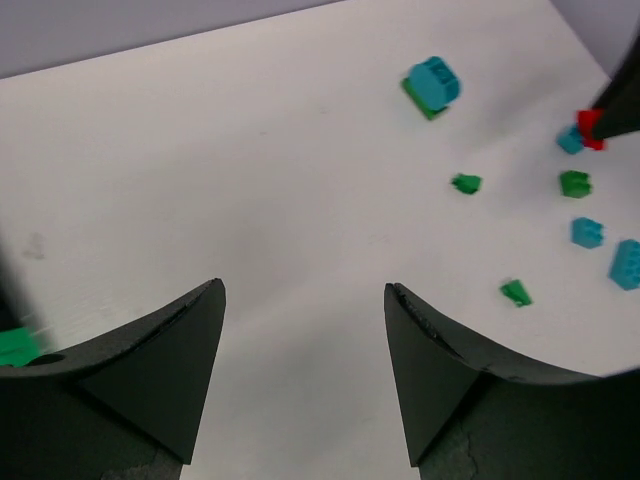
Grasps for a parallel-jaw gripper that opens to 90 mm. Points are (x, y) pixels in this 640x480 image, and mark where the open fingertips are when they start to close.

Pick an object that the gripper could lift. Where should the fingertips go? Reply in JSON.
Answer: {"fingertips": [[408, 65], [451, 111]]}

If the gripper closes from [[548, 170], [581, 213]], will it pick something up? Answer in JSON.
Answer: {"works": false, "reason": "slips"}

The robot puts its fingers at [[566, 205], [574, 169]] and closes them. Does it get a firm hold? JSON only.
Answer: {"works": true}

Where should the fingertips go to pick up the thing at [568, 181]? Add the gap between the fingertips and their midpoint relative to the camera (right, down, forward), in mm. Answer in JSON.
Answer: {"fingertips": [[567, 164], [574, 210]], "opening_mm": 73, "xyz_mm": [352, -78, 541]}

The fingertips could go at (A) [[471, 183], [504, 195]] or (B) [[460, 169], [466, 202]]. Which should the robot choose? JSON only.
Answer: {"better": "B", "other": "finger_hits_object"}

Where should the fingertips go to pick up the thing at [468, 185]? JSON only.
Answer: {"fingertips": [[463, 171], [465, 200]]}

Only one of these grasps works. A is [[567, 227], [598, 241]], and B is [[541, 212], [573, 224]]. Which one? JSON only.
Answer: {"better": "A", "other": "finger_hits_object"}

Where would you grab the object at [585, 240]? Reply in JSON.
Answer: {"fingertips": [[577, 213], [577, 250]]}

